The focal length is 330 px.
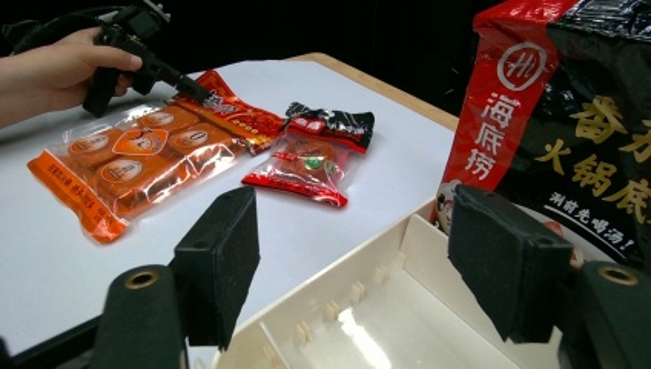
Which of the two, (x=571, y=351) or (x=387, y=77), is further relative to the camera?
(x=387, y=77)

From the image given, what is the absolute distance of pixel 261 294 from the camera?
25.5 cm

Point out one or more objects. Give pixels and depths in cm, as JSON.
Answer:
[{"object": "orange packet", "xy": [145, 154], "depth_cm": 35.2}, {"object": "white box", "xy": [430, 231], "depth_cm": 23.9}]

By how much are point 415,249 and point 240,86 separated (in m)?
0.401

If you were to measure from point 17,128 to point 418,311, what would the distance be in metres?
0.509

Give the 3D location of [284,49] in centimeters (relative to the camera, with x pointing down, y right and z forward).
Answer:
(-56.9, -17.0, 141.1)

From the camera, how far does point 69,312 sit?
0.779 feet

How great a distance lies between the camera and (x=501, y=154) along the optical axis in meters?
0.204

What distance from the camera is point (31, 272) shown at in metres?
0.261

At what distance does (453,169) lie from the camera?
0.239 meters

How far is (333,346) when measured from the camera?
223 millimetres

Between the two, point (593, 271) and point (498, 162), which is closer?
point (593, 271)

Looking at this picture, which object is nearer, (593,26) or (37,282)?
(593,26)

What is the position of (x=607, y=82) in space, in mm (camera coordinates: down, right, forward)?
(-45, 126, 147)

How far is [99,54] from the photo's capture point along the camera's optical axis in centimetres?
39.1

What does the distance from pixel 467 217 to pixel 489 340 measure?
185mm

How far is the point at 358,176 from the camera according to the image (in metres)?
0.371
